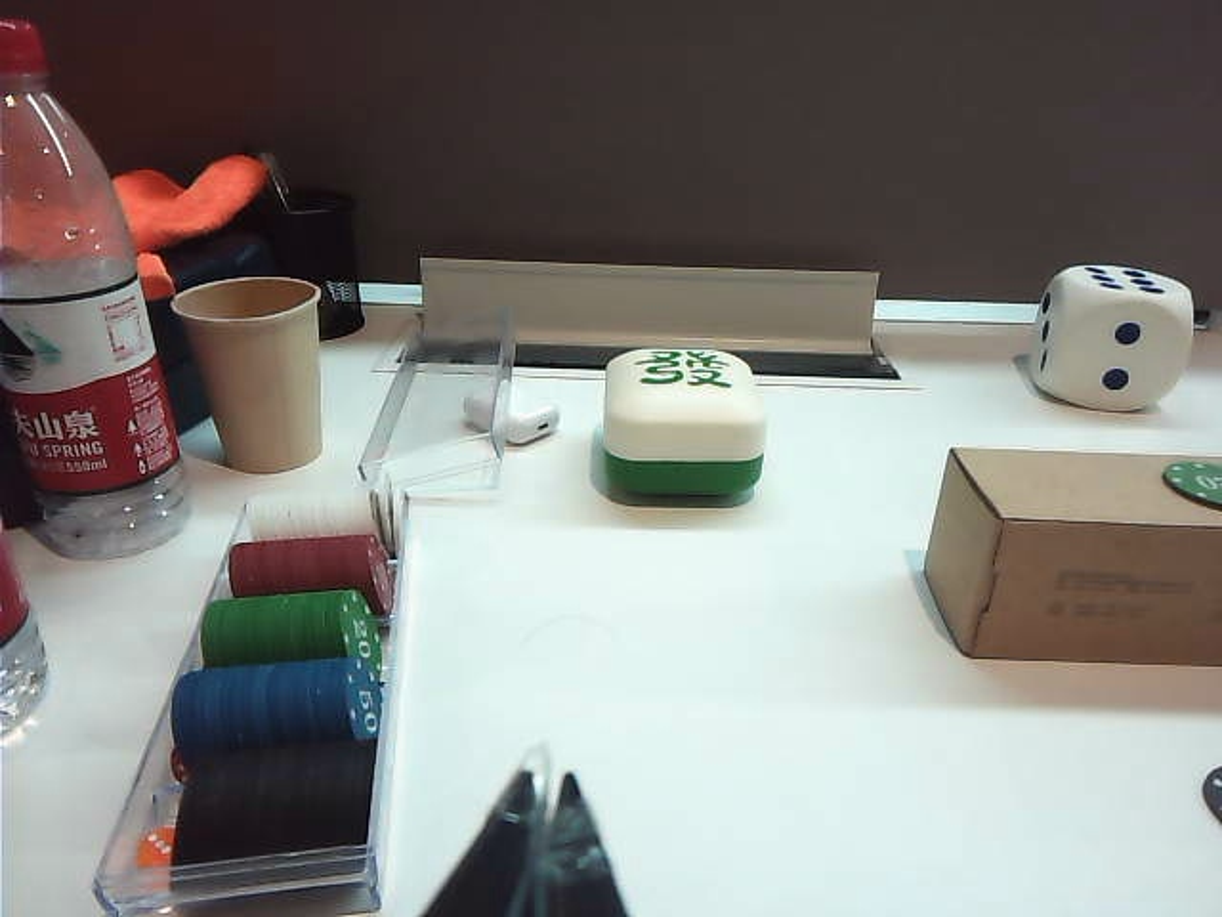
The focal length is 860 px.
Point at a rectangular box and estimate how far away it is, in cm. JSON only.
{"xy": [1066, 554], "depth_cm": 34.4}
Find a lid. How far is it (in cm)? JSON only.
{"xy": [23, 56], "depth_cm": 33.3}
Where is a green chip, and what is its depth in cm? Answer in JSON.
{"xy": [1194, 478], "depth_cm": 36.6}
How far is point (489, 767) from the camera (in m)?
0.308
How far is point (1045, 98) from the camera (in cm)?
66.1
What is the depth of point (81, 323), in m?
0.363
